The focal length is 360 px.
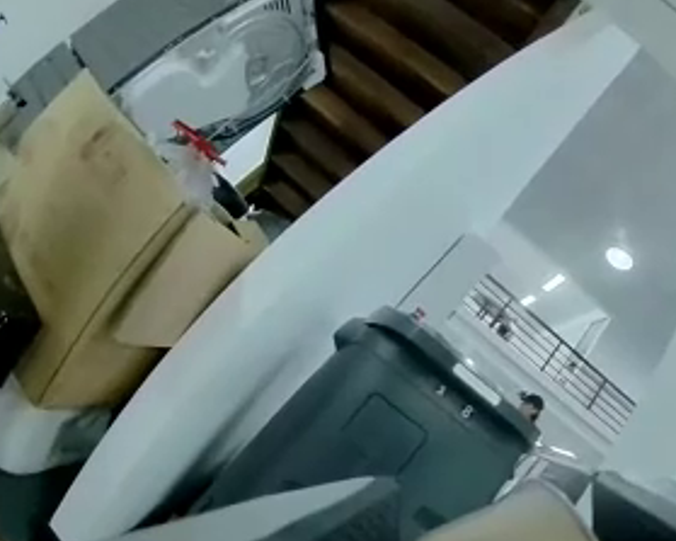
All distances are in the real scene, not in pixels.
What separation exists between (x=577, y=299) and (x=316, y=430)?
17.363 feet

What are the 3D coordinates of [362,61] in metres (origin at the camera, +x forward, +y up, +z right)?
(2.167, 1.265, 0.072)

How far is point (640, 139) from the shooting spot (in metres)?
3.113

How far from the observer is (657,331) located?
3.980 metres

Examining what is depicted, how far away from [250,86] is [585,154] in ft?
13.786

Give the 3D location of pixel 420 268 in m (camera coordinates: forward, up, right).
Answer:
(1.894, 0.016, 0.418)

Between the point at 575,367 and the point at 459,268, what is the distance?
382.0 cm

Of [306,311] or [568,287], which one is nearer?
[306,311]

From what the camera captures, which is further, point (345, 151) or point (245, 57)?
point (345, 151)

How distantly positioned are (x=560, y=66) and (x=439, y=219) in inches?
28.74

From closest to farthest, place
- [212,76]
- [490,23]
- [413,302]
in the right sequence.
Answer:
[212,76] → [490,23] → [413,302]

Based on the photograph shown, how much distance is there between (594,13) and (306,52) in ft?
3.886

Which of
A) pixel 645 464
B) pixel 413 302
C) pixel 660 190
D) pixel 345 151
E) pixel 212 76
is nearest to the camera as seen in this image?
pixel 645 464

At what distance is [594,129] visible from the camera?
3.544 meters

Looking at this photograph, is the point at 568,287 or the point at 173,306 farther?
the point at 568,287

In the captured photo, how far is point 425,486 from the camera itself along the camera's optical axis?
0.728 meters

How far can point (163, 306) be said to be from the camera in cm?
69.7

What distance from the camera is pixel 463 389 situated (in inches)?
29.90

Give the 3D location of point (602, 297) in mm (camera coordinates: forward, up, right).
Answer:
(4573, -367, 3962)

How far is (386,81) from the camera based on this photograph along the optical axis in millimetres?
2096

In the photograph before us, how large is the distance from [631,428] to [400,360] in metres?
0.560

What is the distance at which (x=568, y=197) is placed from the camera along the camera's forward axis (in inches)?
172.72

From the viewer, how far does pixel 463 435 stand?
75.1 cm
